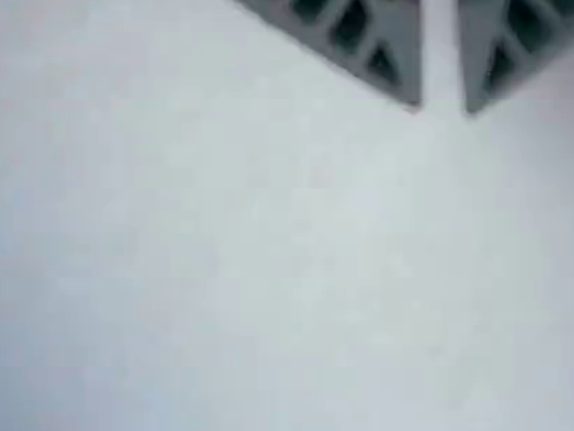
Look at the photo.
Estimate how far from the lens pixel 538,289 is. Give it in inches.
6.9
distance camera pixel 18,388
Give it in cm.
15.9
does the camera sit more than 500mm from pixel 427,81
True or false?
false
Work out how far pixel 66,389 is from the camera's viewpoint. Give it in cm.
15.9
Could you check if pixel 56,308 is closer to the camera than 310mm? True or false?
true
